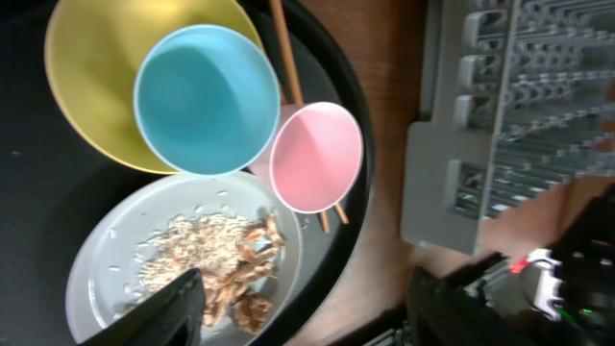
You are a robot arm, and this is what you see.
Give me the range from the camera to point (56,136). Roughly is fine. approximately 199 mm
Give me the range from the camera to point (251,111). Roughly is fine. approximately 203 mm
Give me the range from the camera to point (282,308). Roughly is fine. approximately 341 mm
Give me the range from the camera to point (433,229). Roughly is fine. approximately 389 mm
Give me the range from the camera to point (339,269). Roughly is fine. approximately 361 mm
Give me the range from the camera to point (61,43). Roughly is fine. approximately 157 mm
